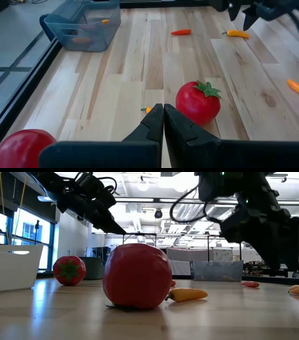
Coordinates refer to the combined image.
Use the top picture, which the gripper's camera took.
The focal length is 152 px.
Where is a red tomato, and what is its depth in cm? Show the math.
Position in the image: (198, 101)
Edges: (181, 87), (217, 114)
Span in pixels = √((217 − 181)² + (114 − 87)²) = 45 px
Actual span ≈ 6.6 cm
Depth = focal length × actual span / span in pixels = 152 × 6.6 / 45 = 22.3 cm
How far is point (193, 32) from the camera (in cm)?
43.1
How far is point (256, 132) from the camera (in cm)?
24.3
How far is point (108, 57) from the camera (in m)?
0.378
